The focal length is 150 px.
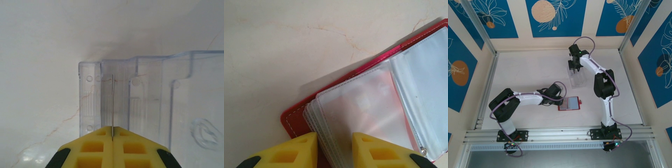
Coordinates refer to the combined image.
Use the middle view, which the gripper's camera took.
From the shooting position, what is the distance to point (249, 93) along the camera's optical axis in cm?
8.3

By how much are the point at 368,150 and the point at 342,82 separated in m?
0.048

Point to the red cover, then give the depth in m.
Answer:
(296,120), 0.091 m

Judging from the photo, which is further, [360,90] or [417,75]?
[417,75]

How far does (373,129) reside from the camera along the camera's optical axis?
104mm

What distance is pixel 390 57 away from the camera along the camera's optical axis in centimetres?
11.6

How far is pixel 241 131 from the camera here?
82 millimetres

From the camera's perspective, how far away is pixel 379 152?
0.232 ft

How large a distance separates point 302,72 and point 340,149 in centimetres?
5.5

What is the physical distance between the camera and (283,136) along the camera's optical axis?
0.090 meters

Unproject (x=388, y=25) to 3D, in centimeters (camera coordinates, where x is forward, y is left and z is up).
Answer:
(11.5, -4.1, 4.5)

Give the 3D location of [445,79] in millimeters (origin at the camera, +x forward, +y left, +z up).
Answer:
(132, -96, 4)

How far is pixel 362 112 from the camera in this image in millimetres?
101

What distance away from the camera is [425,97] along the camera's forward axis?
4.90 inches

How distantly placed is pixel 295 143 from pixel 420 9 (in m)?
0.140

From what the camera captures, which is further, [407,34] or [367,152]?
[407,34]

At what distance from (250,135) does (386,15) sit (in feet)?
0.405
